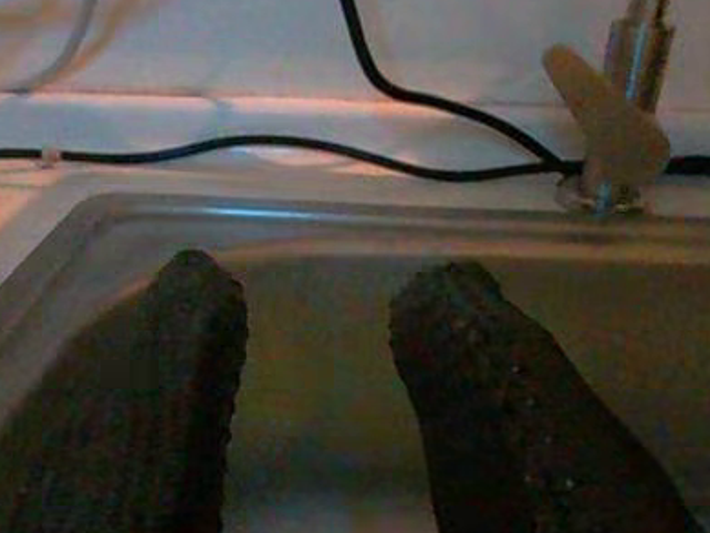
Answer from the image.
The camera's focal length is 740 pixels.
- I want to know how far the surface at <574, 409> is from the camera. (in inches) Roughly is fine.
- About 3 in
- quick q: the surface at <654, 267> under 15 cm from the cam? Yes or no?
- No
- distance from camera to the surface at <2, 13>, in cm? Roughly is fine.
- About 37 cm
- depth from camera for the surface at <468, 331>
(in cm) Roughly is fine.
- About 8 cm
